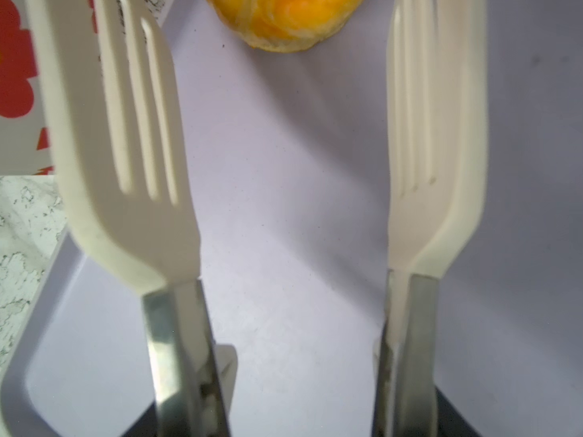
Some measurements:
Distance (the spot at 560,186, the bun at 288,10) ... 5.2in
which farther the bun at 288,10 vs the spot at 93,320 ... The spot at 93,320
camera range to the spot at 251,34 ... 4.0in
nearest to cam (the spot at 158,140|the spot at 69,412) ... The spot at 158,140
